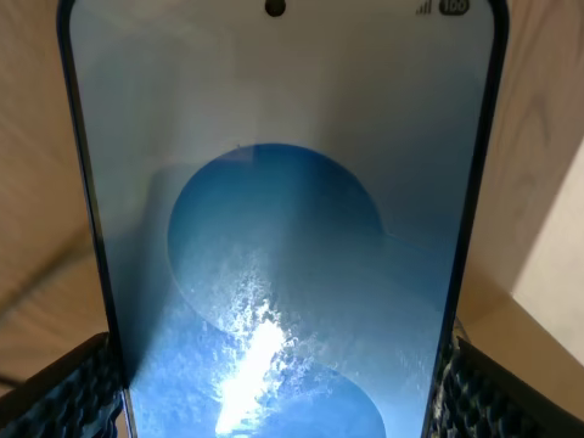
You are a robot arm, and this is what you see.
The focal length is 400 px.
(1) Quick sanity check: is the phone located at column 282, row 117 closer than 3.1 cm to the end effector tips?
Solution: nope
